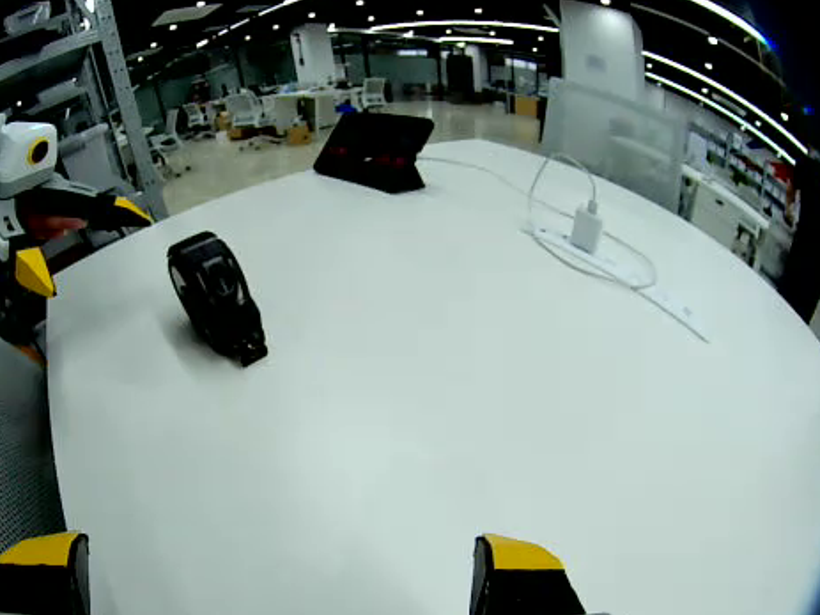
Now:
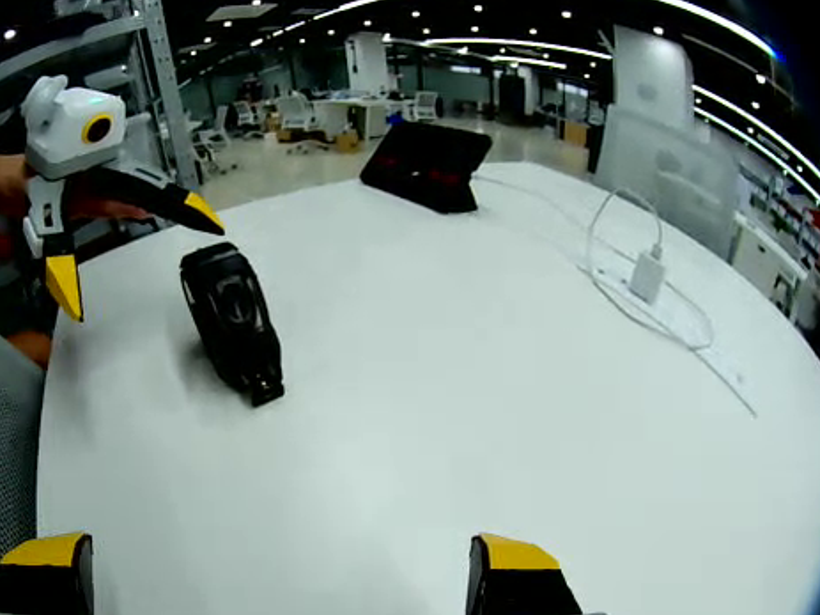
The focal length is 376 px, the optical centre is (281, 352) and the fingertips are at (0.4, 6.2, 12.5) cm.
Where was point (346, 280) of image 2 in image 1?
[310, 259]
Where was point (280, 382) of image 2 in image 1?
[263, 343]
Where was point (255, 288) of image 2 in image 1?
[235, 266]
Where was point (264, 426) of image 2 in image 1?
[252, 394]
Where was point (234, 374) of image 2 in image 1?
[223, 342]
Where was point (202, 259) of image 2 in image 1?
[186, 247]
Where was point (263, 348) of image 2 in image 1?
[245, 318]
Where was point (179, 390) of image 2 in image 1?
[175, 363]
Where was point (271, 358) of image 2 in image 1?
[254, 326]
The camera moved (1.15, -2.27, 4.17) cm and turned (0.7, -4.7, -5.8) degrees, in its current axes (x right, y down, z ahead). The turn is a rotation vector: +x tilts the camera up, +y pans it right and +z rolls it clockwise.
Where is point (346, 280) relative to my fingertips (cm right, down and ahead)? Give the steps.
Same point in image 1: (310, 259)
Lens distortion: too large to triangulate
Estimated depth ~ 33.6 cm
Right of the camera ~ 5.9 cm
Down from the camera ~ -6.6 cm
From the fingertips = (right, down, depth) - fingertips = (5.9, -6.6, 33.6) - (0.4, 6.2, 12.5) = (5.5, -12.8, 21.1) cm
Between the fingers? no
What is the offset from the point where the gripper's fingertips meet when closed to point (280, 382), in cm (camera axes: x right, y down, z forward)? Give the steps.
Same point in image 1: (263, 343)
Lens distortion: small
Without the rotation = (263, 343) rotated by (-0.7, 4.7, 5.8) degrees = (295, 347)
Parallax in y = 347 - 382 = -35 px
Pixels from centre = 347 - 352 = -5 px
Depth = (focal length * move down - pixels from centre * move ahead) / parallax = (376 * (-2.27) - (-5) * 4.17) / (-35) = (-853.52 - (-20.85)) / (-35) = -832.67 / (-35) = 23.8 cm
Right of the camera = (x - centre x) * depth / focal length = (280 - 281) * 23.8 / 376 = -0.1 cm
Down from the camera = (y - centre y) * depth / focal length = (382 - 352) * 23.8 / 376 = 1.9 cm
From the fingertips = (right, down, depth) - fingertips = (-0.1, 1.9, 23.8) - (0.4, 6.2, 12.5) = (-0.5, -4.3, 11.3) cm
Between the fingers? no
